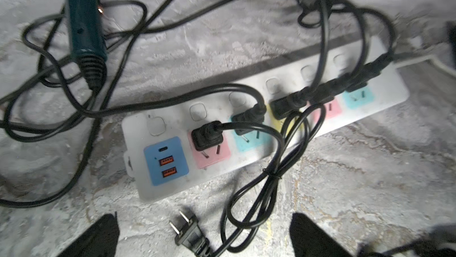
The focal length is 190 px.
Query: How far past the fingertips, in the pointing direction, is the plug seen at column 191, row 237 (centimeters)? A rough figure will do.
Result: Approx. 5 cm.
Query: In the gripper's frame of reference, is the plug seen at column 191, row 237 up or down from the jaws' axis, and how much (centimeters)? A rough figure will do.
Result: Down by 8 cm.
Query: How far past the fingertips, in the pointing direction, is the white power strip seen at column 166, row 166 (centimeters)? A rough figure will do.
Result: Approx. 7 cm.
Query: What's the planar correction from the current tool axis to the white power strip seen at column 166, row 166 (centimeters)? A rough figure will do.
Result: Left by 4 cm, down by 3 cm.
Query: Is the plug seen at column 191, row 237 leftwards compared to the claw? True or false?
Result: True.
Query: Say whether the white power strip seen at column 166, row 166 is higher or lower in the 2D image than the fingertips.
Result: Higher.
